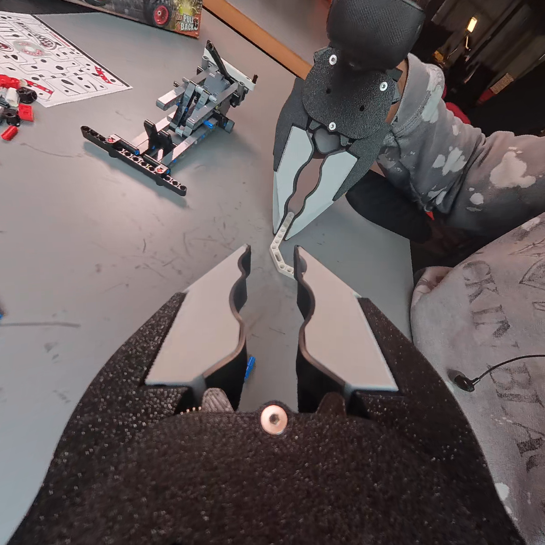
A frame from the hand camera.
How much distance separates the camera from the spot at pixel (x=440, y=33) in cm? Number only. 252.0
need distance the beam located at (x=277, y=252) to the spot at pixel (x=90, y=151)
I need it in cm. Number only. 19.7
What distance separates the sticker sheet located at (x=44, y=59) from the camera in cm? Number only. 24.2
